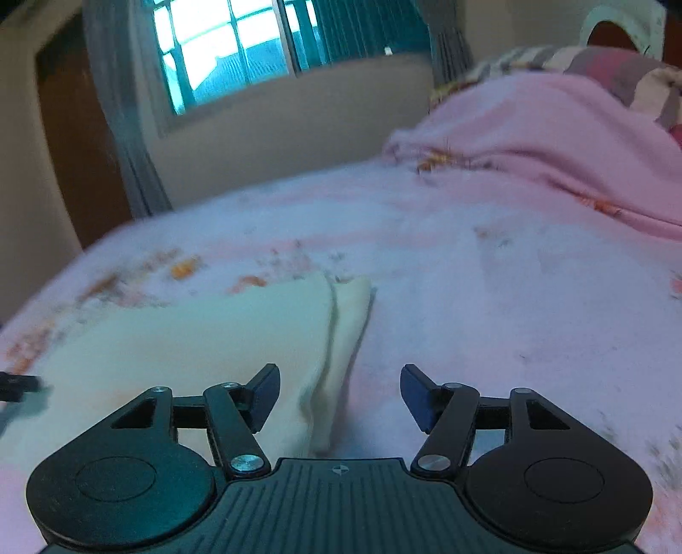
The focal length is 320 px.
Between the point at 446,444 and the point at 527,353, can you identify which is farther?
the point at 527,353

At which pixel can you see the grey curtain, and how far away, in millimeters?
(124, 119), 1330 millimeters

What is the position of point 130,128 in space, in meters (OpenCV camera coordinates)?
(-1.243, -0.991, 1.388)

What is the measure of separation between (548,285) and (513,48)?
5.487ft

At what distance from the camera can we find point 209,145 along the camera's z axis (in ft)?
4.976

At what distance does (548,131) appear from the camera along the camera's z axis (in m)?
0.315

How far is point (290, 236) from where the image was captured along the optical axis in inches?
17.34

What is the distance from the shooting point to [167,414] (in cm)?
7.0

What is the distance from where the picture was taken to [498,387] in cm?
16.0

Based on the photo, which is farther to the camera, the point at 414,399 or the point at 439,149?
the point at 439,149

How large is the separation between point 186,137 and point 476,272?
5.987 feet

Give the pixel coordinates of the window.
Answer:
(256, 47)

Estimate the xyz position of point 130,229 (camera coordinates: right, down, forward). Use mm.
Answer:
(-786, -246, 984)

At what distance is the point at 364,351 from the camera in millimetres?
209

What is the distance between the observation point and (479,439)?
0.395 ft

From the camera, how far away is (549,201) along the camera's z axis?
1.037 feet

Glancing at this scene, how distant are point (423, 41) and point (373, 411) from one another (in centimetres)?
176.2

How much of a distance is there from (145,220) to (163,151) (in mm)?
825

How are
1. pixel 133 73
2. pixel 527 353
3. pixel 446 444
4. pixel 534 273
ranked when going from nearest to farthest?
pixel 446 444 < pixel 527 353 < pixel 534 273 < pixel 133 73

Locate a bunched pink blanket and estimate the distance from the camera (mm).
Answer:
[554,141], 310 mm
